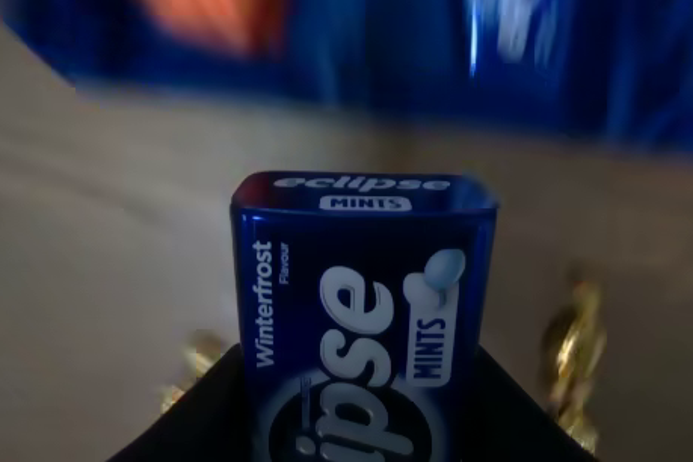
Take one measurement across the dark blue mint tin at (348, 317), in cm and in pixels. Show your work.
True size ≈ 3.5 cm
Endpoints: (239, 317), (480, 317)
Size in pixels = 480 - 239 = 241 px
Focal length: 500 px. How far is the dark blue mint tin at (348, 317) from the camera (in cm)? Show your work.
Distance = focal length * true size / size in pixels = 500 * 3.5 / 241 = 7.3 cm
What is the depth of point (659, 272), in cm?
22.3
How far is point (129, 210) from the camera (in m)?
0.223
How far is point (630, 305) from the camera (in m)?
0.224
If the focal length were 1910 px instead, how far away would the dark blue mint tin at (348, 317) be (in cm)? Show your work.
Distance = focal length * true size / size in pixels = 1910 * 3.5 / 241 = 27.7 cm
